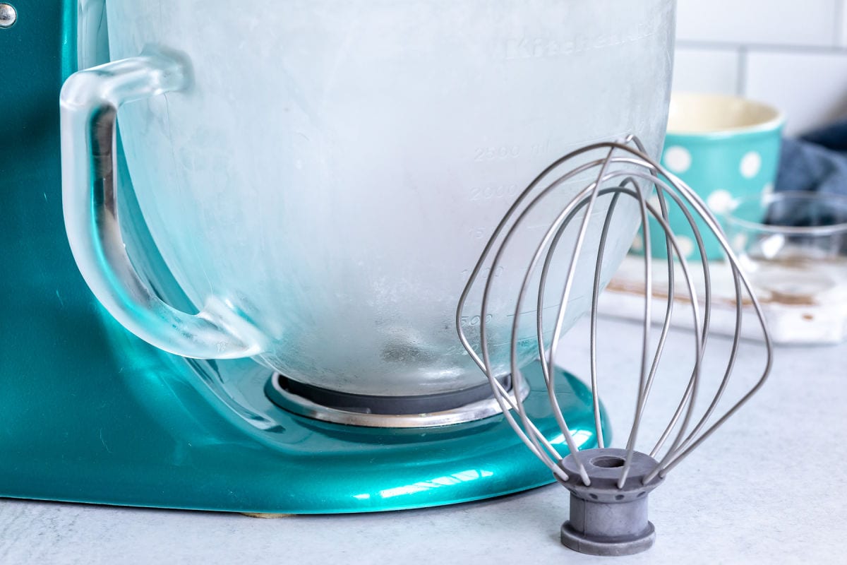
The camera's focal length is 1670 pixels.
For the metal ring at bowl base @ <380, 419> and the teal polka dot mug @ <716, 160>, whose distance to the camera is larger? The teal polka dot mug.
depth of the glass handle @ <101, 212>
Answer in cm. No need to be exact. 62 cm.
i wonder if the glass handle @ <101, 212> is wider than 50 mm Yep.
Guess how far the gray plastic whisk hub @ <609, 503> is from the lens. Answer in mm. 626 mm.
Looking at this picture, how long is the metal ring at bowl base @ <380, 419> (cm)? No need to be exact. 11 cm.
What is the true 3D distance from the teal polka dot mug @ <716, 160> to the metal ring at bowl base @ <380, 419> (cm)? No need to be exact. 38 cm.
